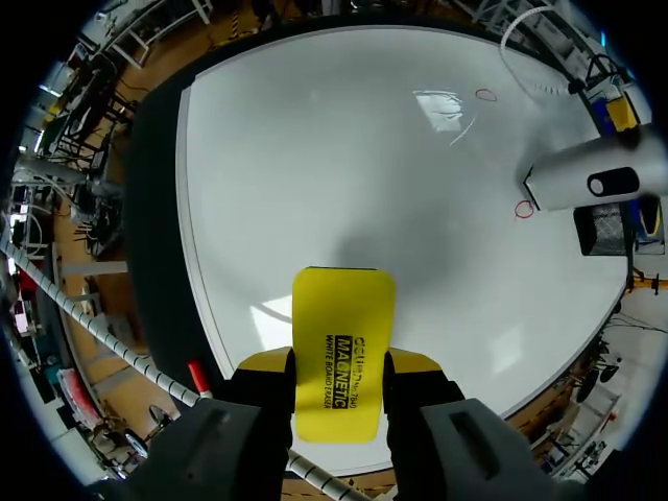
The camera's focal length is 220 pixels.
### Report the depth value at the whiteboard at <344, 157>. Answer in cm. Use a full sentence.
The image puts the whiteboard at <344, 157> at a depth of 18.2 cm.

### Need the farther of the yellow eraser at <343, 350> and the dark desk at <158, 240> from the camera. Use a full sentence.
Given the yellow eraser at <343, 350> and the dark desk at <158, 240>, the farther one from the lens is the dark desk.

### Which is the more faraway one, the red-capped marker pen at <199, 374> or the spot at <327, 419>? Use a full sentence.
From the camera's viewpoint, the farther of the red-capped marker pen at <199, 374> and the spot at <327, 419> is the red-capped marker pen at <199, 374>.

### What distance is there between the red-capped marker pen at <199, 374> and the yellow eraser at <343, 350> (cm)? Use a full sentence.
The red-capped marker pen at <199, 374> and the yellow eraser at <343, 350> sit about 20.4 cm from each other.

